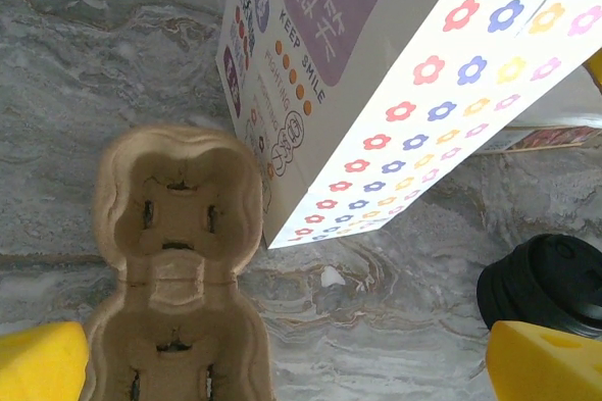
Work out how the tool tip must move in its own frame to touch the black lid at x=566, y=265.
right: 0.231 m, down: 0.121 m, forward: 0.202 m
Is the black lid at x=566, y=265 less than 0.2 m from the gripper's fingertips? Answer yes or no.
no
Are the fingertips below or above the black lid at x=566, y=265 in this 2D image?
below
